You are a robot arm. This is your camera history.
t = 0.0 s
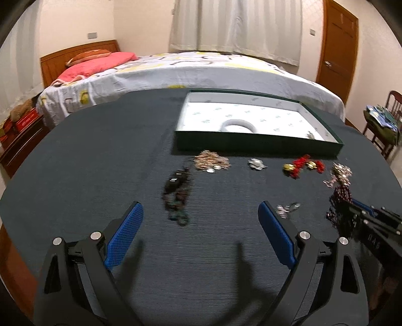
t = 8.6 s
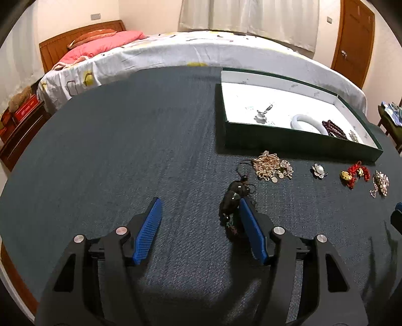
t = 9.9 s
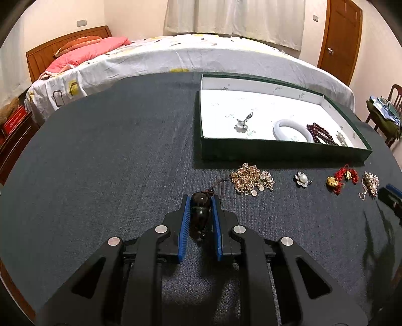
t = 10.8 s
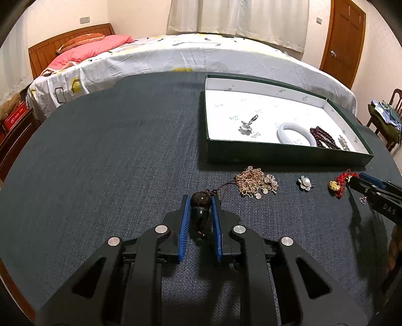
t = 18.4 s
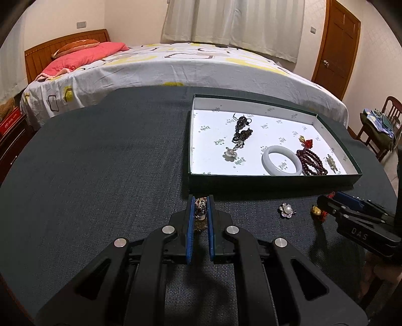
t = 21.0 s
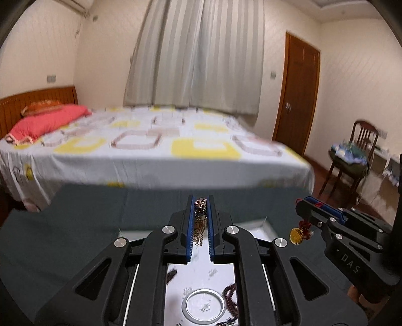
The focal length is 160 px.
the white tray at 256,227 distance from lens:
33.0 cm
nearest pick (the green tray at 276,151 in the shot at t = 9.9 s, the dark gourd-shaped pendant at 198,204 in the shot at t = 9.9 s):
The dark gourd-shaped pendant
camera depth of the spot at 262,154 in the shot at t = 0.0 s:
23.2 cm
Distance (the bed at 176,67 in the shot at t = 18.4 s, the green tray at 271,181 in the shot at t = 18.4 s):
50.2 cm
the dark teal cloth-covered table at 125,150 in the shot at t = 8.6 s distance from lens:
17.1 cm
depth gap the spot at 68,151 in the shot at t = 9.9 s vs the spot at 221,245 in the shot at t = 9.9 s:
11.7 cm
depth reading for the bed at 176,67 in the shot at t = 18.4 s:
47.2 cm
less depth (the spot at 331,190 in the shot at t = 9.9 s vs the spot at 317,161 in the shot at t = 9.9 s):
The spot at 331,190 in the shot at t = 9.9 s
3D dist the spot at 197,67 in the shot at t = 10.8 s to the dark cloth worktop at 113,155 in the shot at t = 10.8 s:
44.9 cm
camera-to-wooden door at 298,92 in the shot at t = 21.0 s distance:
181.9 cm
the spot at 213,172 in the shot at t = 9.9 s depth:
16.4 cm
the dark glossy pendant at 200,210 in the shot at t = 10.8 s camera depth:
10.7 cm
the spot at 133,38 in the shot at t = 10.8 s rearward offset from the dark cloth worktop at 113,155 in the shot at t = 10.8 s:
119.6 cm
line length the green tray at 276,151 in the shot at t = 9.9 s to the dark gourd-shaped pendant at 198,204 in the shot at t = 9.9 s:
10.6 cm
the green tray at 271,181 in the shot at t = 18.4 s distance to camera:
16.1 cm
